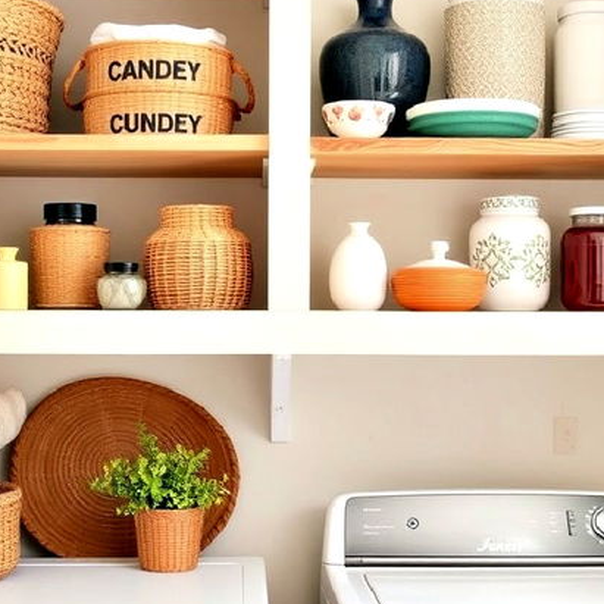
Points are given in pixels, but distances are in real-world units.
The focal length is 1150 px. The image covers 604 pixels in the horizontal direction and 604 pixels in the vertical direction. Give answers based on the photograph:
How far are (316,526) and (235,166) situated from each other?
2.50 ft

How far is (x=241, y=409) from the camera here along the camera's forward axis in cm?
238

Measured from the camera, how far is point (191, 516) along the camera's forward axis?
6.88 feet

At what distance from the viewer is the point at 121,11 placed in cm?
237

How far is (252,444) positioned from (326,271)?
390 millimetres

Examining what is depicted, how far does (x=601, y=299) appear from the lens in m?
2.17

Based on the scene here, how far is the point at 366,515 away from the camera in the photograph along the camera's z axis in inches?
86.8

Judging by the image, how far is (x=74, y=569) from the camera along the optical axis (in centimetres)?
216

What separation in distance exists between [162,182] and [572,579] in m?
1.12

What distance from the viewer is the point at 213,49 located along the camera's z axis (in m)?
2.07

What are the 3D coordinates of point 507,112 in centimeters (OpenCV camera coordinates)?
(37, -34, 207)

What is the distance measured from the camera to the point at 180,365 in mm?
2371

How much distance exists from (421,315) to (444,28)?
0.63m

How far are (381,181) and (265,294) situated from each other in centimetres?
33

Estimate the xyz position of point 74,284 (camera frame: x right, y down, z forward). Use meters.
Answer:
(-0.41, -0.03, 2.09)

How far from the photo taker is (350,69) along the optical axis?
2.14m

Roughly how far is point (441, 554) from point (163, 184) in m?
0.93

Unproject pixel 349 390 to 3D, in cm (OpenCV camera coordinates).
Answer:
(10, 18, 238)
